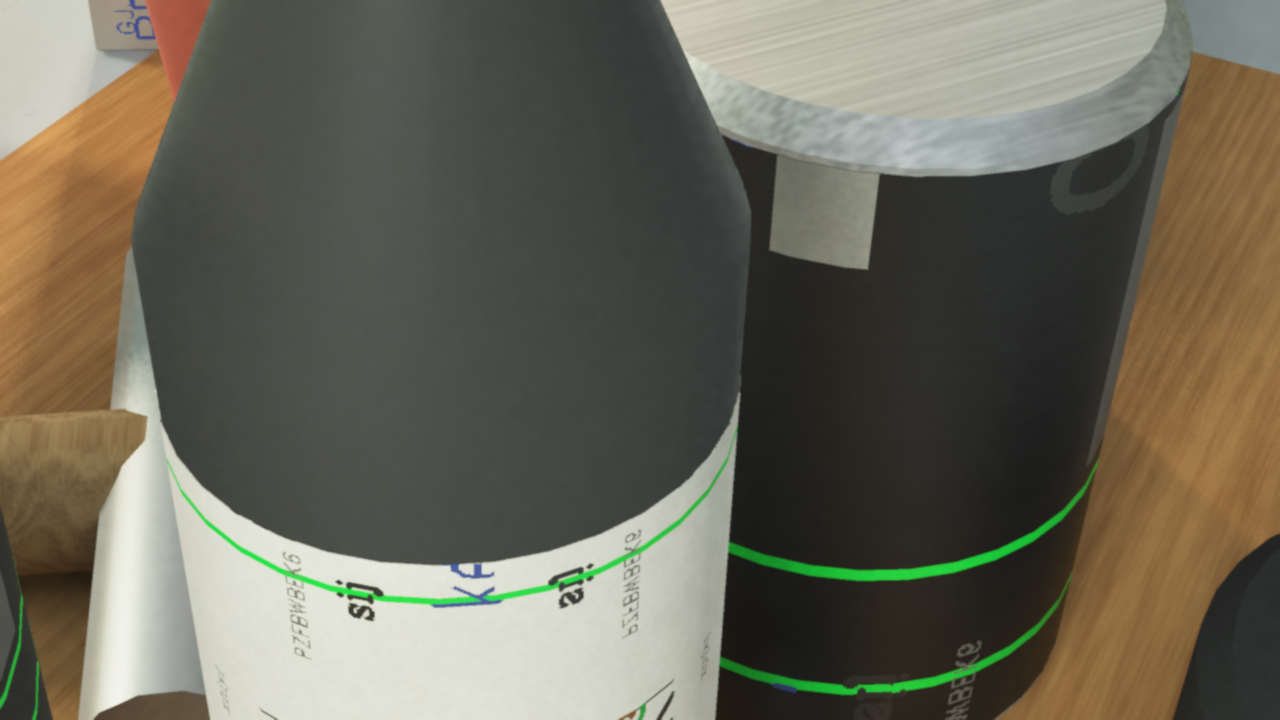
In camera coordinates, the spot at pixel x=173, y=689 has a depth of ten inches.
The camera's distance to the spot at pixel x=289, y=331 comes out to six inches.
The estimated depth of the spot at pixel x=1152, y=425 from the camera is fourteen inches.
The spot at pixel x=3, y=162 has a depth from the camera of sixteen inches.
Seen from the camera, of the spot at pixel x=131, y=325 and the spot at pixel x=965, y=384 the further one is the spot at pixel x=131, y=325.
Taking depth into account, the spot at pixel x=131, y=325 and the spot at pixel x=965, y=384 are six inches apart.
